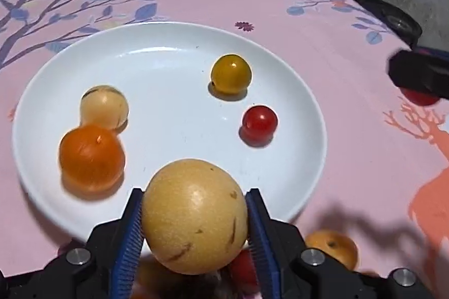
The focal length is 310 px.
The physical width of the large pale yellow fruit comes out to 3.6 cm.
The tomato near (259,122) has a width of 2.9 cm.
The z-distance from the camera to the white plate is 32.5 cm.
